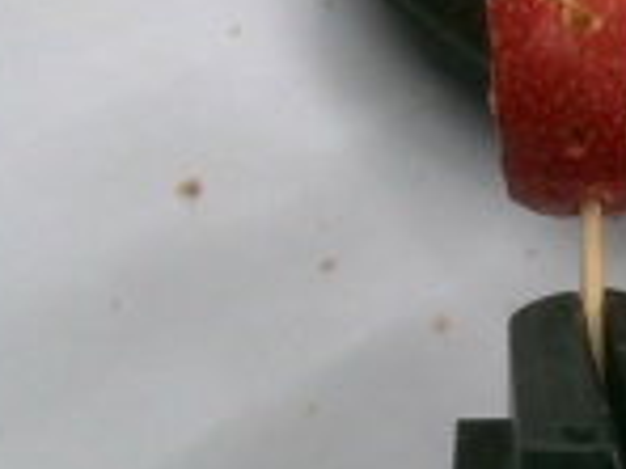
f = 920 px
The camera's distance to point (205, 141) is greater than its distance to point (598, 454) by 0.121 m.
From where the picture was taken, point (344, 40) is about 0.213 m away.
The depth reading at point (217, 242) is 0.176 m.
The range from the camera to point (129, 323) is 0.165 m.
